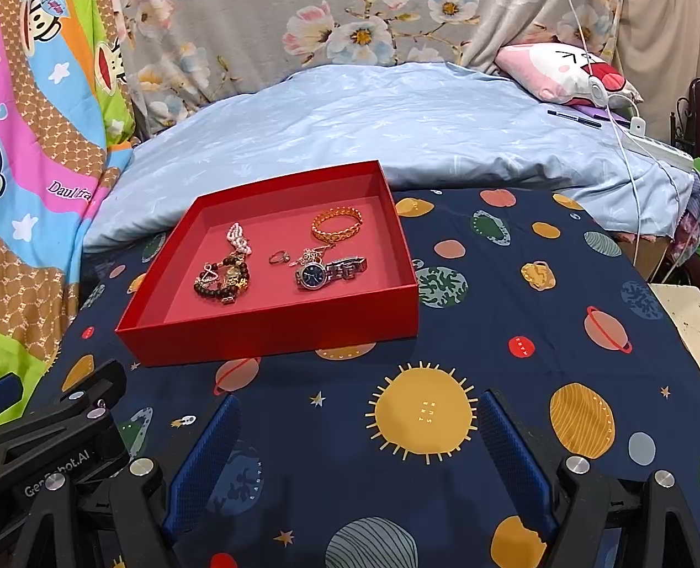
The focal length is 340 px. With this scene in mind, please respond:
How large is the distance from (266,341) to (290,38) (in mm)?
1094

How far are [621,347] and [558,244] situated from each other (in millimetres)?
141

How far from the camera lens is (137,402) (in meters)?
0.235

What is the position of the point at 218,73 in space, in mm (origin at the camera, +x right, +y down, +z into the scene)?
(-456, -738, 964)

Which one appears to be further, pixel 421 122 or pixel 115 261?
pixel 421 122

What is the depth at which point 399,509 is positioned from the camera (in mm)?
156

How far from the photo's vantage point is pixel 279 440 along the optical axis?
200 mm

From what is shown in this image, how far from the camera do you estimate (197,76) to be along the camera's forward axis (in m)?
0.952

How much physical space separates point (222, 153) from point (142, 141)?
63.4 cm

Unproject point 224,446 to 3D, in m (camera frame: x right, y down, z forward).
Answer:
(-0.041, 0.051, 0.095)

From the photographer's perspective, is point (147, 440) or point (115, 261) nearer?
point (147, 440)

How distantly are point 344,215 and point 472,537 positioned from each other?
34.8cm

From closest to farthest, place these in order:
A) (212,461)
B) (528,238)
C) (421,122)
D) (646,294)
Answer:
1. (212,461)
2. (646,294)
3. (528,238)
4. (421,122)

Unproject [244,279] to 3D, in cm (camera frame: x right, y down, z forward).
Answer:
(-10.0, -0.5, 31.6)

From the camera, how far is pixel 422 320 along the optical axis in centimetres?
25.9

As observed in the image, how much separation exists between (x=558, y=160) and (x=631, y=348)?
12.71 inches

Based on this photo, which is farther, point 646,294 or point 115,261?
point 115,261

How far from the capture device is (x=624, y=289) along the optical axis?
0.248 meters

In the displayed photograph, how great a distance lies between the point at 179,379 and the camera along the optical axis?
0.249 meters

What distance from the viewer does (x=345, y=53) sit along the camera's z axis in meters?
0.965

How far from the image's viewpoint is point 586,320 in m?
0.231

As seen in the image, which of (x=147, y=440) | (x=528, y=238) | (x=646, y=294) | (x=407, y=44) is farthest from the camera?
(x=407, y=44)

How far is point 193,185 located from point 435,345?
445 mm
